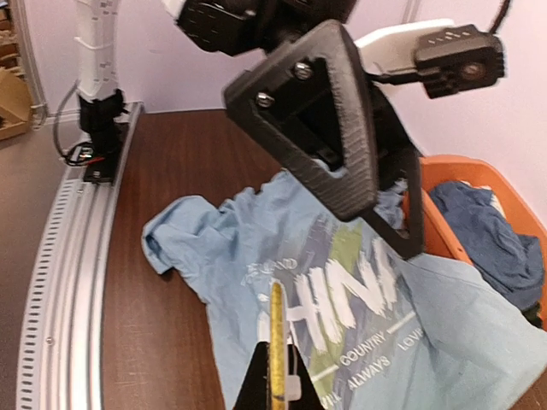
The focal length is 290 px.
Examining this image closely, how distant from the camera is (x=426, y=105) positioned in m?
0.69

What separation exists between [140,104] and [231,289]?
0.57 m

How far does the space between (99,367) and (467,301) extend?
456 mm

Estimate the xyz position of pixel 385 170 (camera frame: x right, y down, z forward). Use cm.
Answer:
(7.6, -2.3, 19.5)

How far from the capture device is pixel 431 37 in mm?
128

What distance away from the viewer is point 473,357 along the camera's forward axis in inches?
10.26

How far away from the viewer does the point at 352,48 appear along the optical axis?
0.338ft

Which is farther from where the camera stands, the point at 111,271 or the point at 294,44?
the point at 111,271

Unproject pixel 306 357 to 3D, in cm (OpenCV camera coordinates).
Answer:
(3.3, 17.5, 29.6)

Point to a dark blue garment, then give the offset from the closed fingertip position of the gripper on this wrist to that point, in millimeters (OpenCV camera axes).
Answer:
[483, 231], offset (341, -8, 306)

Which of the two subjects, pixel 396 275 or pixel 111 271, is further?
pixel 396 275

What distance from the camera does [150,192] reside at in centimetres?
47.2

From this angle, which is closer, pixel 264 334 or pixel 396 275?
pixel 264 334

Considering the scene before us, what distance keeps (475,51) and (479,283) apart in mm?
287

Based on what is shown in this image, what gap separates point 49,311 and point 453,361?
0.54m

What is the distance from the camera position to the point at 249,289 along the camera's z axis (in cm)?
36.7

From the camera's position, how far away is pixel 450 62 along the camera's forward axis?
0.12 metres

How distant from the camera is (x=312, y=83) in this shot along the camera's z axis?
0.378 feet
